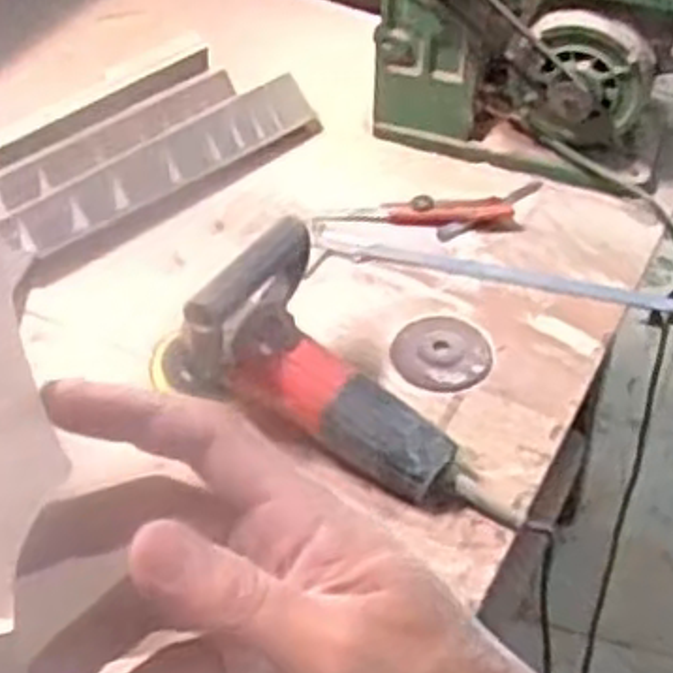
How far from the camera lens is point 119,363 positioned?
102.5 centimetres

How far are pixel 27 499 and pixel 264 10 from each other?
1.176 m

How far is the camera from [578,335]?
1049mm

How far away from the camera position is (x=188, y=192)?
1.147 metres

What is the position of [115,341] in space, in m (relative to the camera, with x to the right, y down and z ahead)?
(-0.193, 0.004, 1.040)

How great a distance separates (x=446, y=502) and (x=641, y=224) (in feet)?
1.286

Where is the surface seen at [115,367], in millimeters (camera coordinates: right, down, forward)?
(-190, 26, 1022)

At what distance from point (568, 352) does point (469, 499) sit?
7.80 inches

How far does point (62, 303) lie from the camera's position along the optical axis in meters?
1.063

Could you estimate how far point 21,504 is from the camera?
0.328 metres

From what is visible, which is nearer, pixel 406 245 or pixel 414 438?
pixel 414 438

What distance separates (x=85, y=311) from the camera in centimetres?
106.0

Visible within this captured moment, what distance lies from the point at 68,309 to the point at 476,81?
45.7cm

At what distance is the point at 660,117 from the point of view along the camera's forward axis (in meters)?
1.240

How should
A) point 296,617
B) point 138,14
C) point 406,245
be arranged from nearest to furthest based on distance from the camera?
1. point 296,617
2. point 406,245
3. point 138,14

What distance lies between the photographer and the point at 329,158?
1.197 meters

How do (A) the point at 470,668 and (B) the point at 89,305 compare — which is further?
(B) the point at 89,305

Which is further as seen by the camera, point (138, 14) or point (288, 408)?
point (138, 14)

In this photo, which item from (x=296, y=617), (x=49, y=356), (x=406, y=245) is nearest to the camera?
(x=296, y=617)

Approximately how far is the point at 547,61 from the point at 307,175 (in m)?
0.267

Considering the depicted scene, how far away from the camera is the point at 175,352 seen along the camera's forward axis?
0.997 metres

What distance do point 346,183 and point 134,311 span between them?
25.6 centimetres

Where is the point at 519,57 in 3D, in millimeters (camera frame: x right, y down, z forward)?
(181, -276, 1128)
